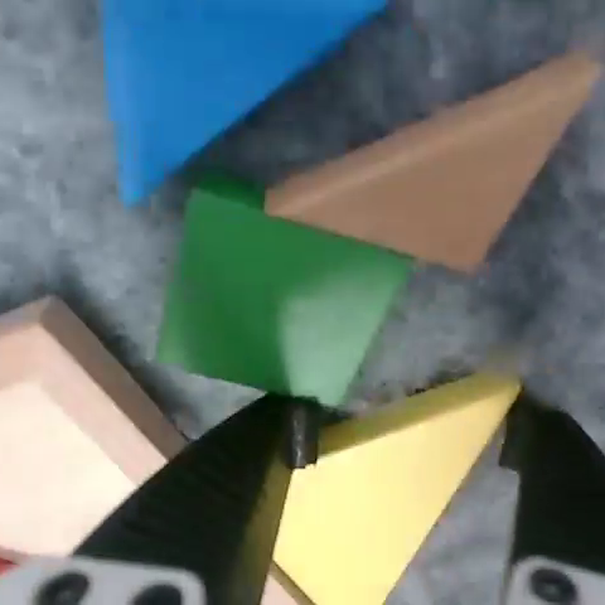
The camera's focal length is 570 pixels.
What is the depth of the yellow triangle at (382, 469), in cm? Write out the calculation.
Physical size ~ 3.4 cm
Edge pixels: (325, 429), (443, 511)
Size in pixels = sqrt((443 - 325)**2 + (511 - 429)**2) = 144 px
Depth = focal length * physical size / size in pixels = 570 * 3.4 / 144 = 13.5 cm
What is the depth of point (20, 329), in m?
0.099
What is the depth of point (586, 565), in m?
0.077
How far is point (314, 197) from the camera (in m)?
0.090
